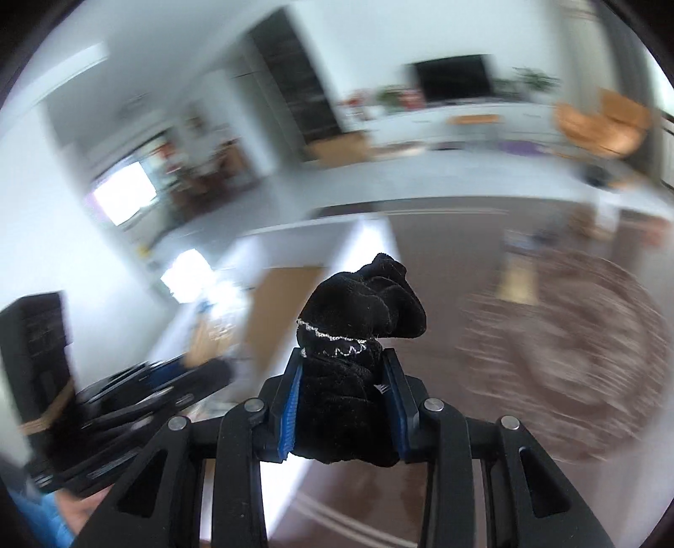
[request] Based on this photo, what's the distance between the spot at pixel (422, 442) and the crumpled black cloth seen at (362, 312)? Reply in plain English.
[reply] The spot at pixel (422, 442) and the crumpled black cloth seen at (362, 312) are 6.1cm apart.
[request] Which is the more faraway one, the spot at pixel (422, 442) or the crumpled black cloth seen at (362, 312)? Reply in plain English.
[reply] Between the spot at pixel (422, 442) and the crumpled black cloth seen at (362, 312), the more distant from the lens is the crumpled black cloth seen at (362, 312).
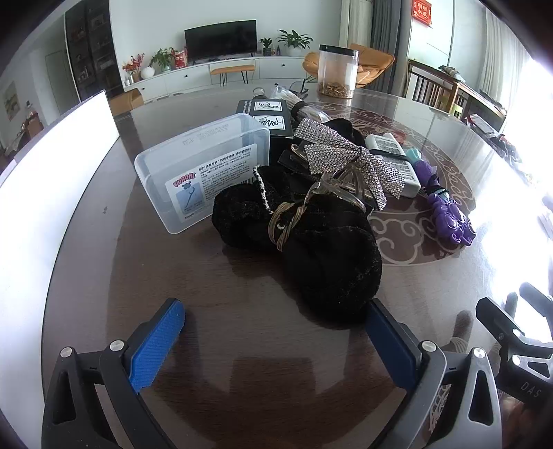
[request] Based on this photo, what's the distance between the white tube seen at (391, 159) and the purple toy wand seen at (449, 214)? Reply in plain English.
[reply] The white tube seen at (391, 159) and the purple toy wand seen at (449, 214) are 8.4cm apart.
[request] Which is the more faraway one, the dark glossy counter seen at (242, 345) or the white tube seen at (391, 159)? Reply in plain English.
[reply] Between the dark glossy counter seen at (242, 345) and the white tube seen at (391, 159), the more distant from the lens is the white tube.
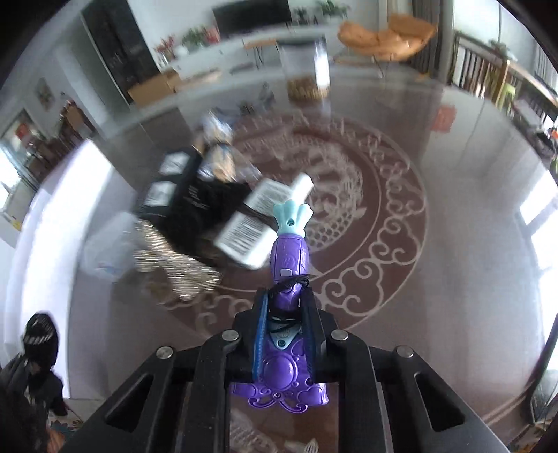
[request] Based on this photo, what's the distance between the purple toy seen at (288, 258) and the white tube seen at (265, 209)? Reply in plain English.
[reply] The purple toy seen at (288, 258) and the white tube seen at (265, 209) are 8.7cm apart.
[request] Which is the more faraway one, the white tube seen at (265, 209) or the purple toy seen at (288, 258)? Reply in plain English.
[reply] Between the white tube seen at (265, 209) and the purple toy seen at (288, 258), the more distant from the lens is the white tube.
